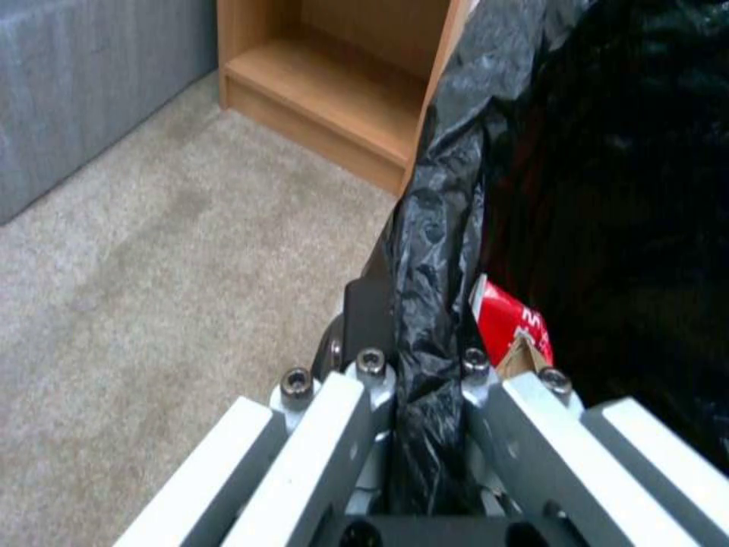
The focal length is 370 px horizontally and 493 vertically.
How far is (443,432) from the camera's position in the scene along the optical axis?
9.1 centimetres

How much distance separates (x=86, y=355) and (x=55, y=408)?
0.05 m

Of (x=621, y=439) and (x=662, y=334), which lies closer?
(x=621, y=439)

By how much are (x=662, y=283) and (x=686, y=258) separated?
0.02m

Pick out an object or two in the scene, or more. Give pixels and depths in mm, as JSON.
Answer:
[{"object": "red wrapper", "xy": [509, 323], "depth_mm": 260}]

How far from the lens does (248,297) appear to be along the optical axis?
0.49 m

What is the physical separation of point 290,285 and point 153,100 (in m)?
0.38

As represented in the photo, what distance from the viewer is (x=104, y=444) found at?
360 mm

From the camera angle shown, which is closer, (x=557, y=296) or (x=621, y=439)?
(x=621, y=439)

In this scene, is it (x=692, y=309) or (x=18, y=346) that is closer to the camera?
(x=692, y=309)

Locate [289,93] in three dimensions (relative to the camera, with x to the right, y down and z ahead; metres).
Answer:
(-0.135, -0.249, 0.678)

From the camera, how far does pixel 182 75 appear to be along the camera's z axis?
699 mm

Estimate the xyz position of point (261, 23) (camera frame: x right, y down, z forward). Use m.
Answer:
(-0.204, -0.376, 0.738)

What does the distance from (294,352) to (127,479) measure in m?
0.19

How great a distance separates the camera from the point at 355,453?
85 mm

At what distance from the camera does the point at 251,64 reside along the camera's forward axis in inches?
27.59

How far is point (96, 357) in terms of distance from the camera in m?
0.40

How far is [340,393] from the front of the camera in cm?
8.6
